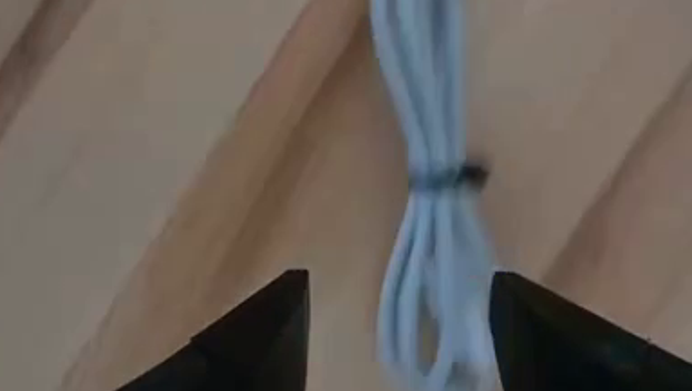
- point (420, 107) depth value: 147 mm
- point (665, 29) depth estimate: 157 mm
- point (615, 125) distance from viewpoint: 159 mm
